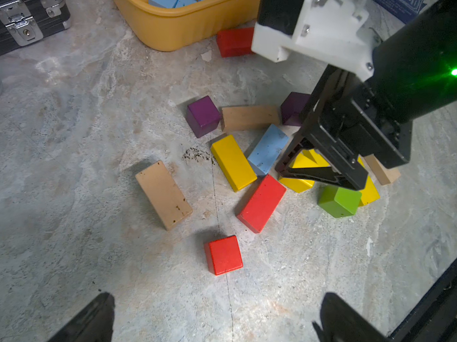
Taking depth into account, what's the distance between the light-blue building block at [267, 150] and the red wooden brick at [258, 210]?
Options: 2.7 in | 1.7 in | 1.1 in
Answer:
2.7 in
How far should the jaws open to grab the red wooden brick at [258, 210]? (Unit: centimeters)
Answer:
2.9 cm
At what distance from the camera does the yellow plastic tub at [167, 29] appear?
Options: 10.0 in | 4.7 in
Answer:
10.0 in
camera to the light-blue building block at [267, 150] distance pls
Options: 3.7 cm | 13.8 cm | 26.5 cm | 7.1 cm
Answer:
26.5 cm
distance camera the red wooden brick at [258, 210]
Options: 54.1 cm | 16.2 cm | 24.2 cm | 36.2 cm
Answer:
24.2 cm
